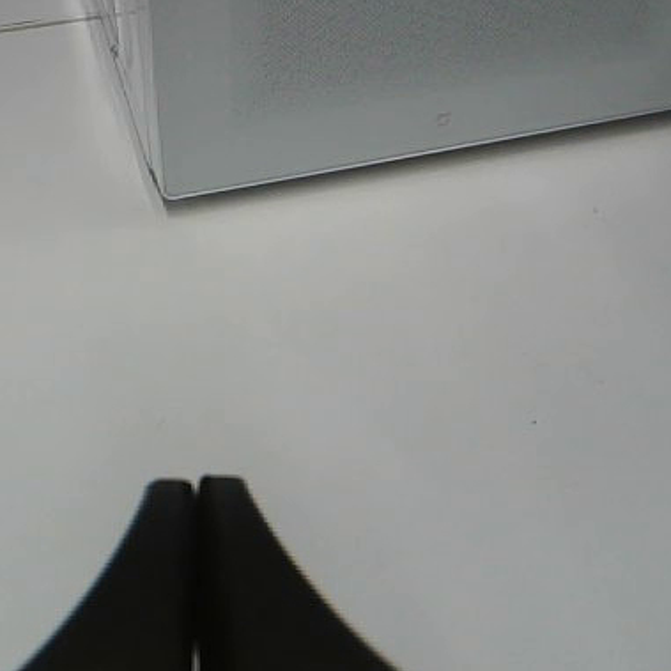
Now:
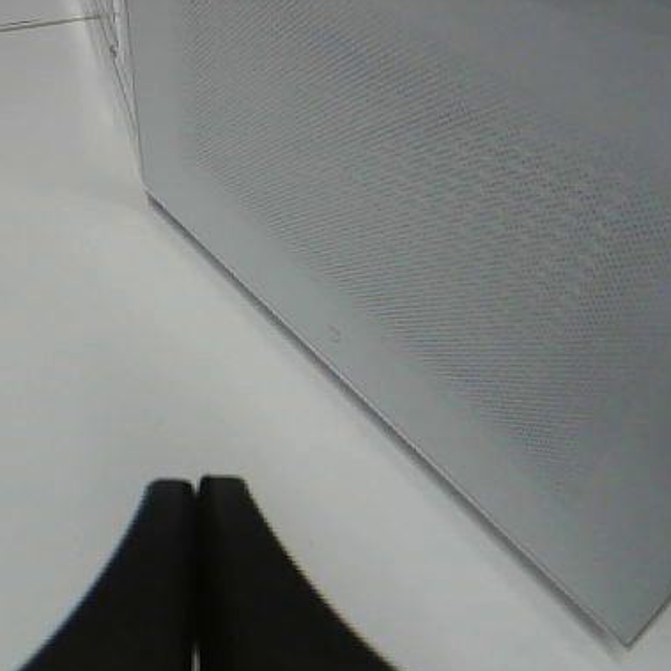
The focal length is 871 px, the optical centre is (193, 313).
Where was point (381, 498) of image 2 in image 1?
[383, 499]
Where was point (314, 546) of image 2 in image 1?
[316, 547]
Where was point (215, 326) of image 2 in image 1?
[217, 327]
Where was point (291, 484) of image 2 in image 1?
[293, 485]
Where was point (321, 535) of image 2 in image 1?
[323, 536]
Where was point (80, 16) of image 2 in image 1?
[82, 17]
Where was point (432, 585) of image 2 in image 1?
[435, 586]
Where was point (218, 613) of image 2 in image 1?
on the gripper
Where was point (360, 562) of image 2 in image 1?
[362, 563]
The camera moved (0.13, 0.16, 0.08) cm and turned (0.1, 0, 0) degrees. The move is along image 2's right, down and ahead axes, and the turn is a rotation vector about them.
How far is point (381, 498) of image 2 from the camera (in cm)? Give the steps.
Match in image 1: (383, 499)
Lens distortion: small
Corrected for the turn = (383, 499) rotated by (-0.1, 0, 0) degrees = (383, 501)
Shift in y = 501 − 498 = 3 px, too small to triangulate
Estimated depth ≈ 38.8 cm
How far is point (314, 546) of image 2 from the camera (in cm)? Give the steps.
Match in image 1: (316, 547)
Lens distortion: small
Corrected for the turn = (316, 547) rotated by (-0.1, 0, 0) degrees = (316, 549)
Shift in y = 549 − 546 = 3 px, too small to triangulate
Estimated depth ≈ 37.4 cm
